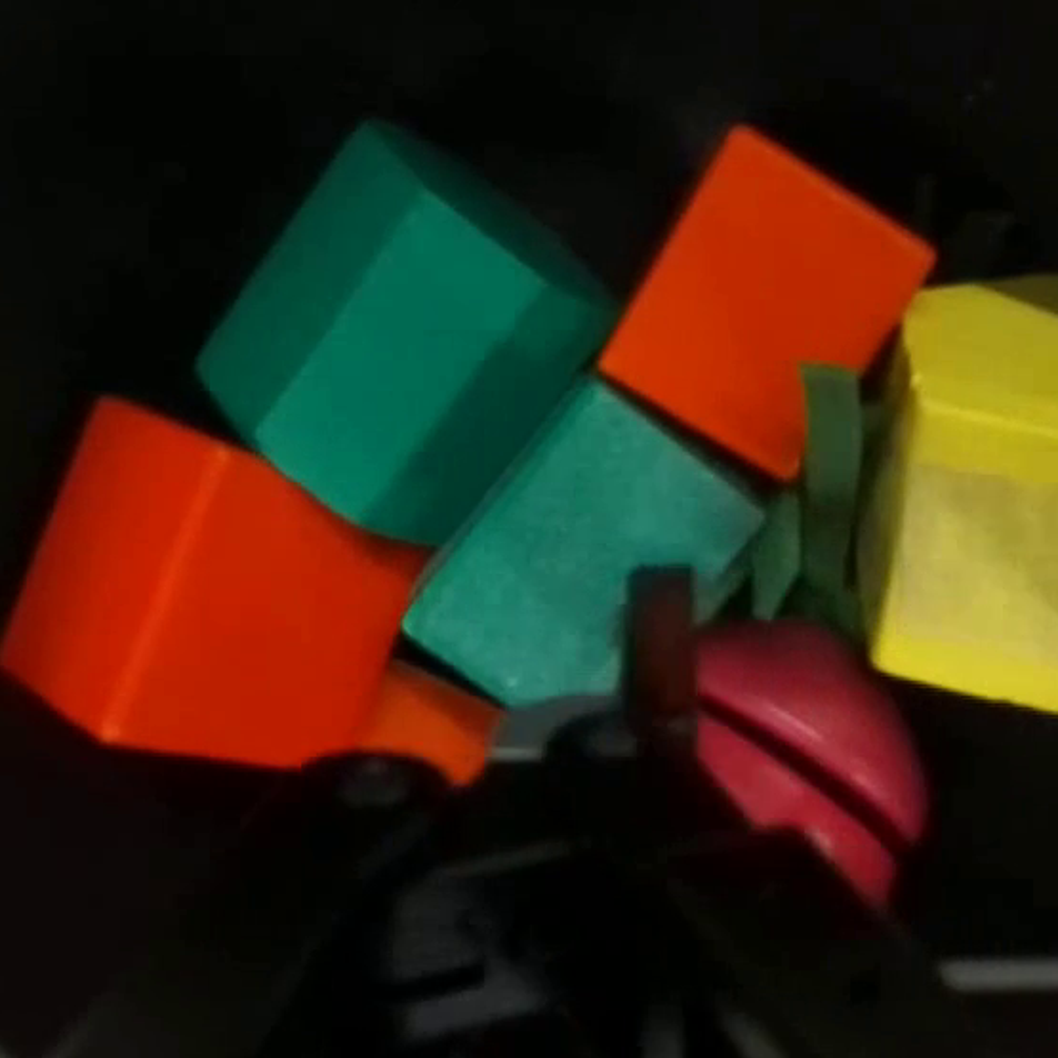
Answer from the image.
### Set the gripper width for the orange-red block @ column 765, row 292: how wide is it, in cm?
About 2.7 centimetres

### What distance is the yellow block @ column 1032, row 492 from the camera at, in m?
About 0.150 metres

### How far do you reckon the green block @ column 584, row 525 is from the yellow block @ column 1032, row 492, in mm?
About 52 millimetres

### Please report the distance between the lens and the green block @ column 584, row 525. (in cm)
About 16.4 centimetres

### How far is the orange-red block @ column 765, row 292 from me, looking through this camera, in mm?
About 159 millimetres

